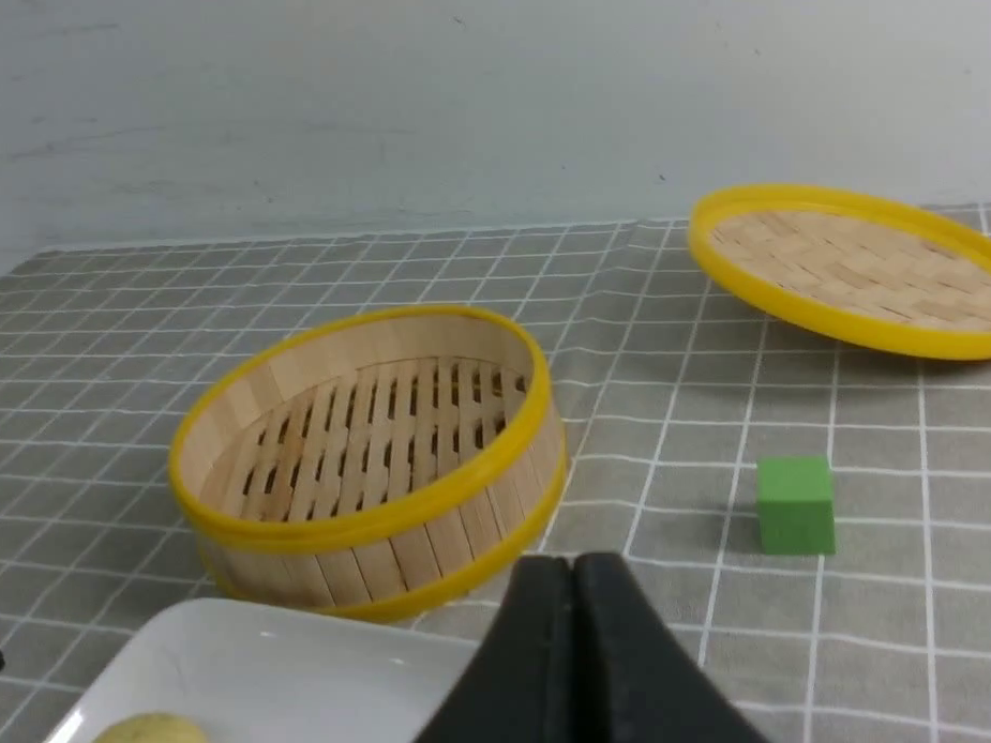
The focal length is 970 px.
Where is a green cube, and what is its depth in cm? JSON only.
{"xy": [792, 476], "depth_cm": 49.3}
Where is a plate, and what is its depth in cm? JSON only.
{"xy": [278, 675], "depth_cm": 47.0}
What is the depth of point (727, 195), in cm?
74.0
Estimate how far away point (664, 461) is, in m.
0.581
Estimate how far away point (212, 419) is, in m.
0.607
